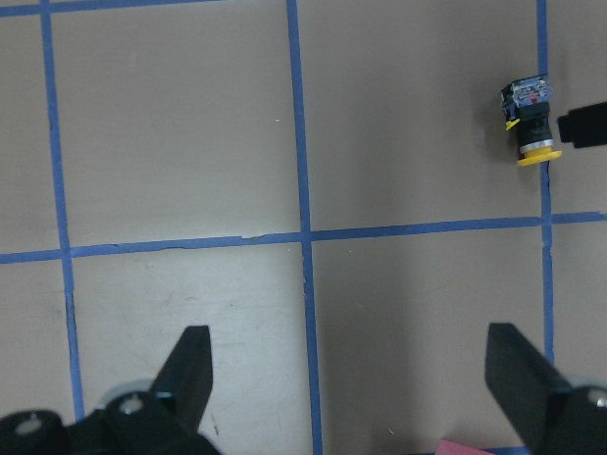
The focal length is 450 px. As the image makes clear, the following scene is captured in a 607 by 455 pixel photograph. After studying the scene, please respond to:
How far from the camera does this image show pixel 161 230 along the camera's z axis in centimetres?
45.1

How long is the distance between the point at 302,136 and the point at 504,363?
352 millimetres

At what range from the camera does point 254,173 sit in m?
0.449

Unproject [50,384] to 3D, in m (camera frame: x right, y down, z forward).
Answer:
(-0.252, 0.157, 0.455)

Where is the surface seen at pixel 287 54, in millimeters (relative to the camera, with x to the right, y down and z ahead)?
(-15, -170, 446)

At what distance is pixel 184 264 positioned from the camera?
0.452 meters

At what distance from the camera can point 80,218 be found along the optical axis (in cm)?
45.1

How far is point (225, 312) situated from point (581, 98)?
41.3 cm

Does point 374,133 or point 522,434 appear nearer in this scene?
point 522,434

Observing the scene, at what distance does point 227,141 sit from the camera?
17.65 inches

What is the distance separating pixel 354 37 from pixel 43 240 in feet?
1.198

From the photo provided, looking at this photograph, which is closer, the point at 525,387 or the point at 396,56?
the point at 525,387

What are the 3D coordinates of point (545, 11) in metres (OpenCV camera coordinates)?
(0.240, -0.214, 0.445)

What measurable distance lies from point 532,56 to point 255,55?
274mm

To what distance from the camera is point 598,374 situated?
453 millimetres

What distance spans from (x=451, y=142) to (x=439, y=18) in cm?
12.3

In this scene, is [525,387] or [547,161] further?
[547,161]

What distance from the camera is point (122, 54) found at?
0.446 metres

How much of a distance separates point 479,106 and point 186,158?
0.293 m

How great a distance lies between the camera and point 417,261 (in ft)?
1.480

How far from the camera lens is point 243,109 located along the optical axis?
44.7 cm
